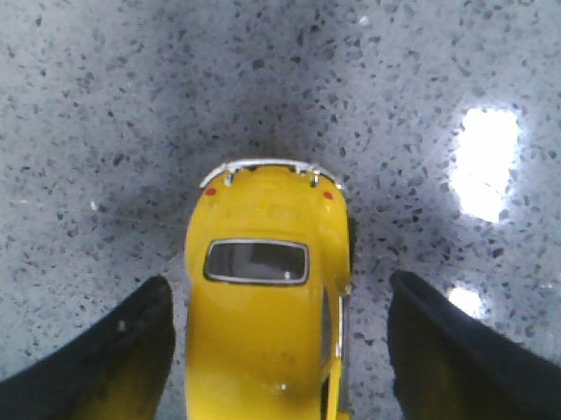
How far away does the surface at [167, 94] sit from the point where this was shot?
Answer: Somewhere near 5.6 inches.
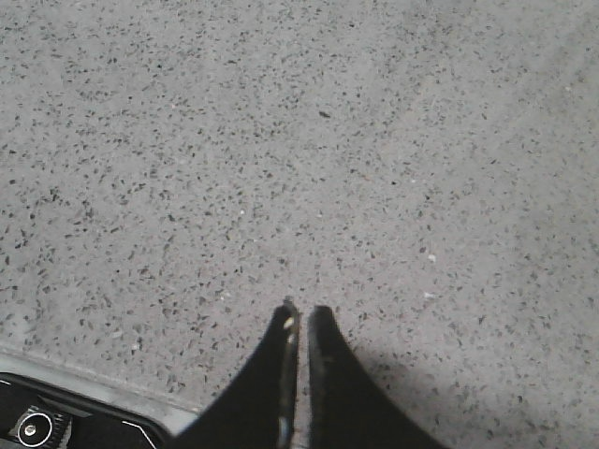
How far away does the surface at [1, 77] sit from the point where this was shot?
Answer: Somewhere near 9.1 inches.
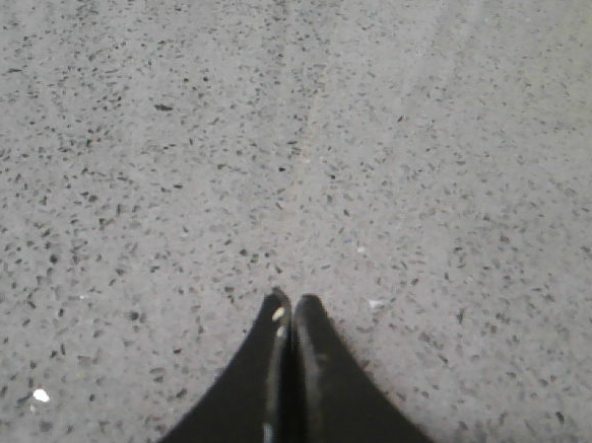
How far away does the surface at [508, 187] sit from the point where this was shot?
Answer: Somewhere near 7.9 inches.
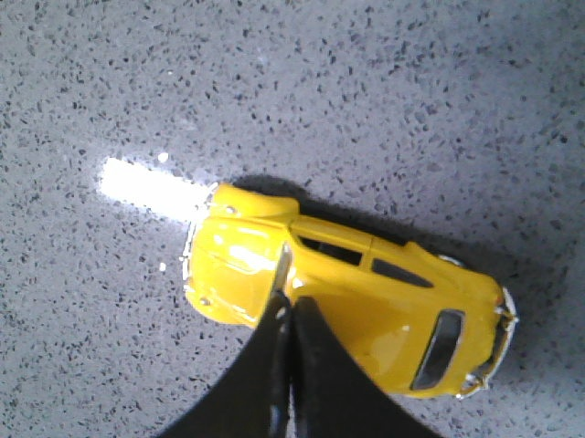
How far away does the surface at [31, 378] sit from the point where this was shot?
Answer: Somewhere near 7.6 inches.
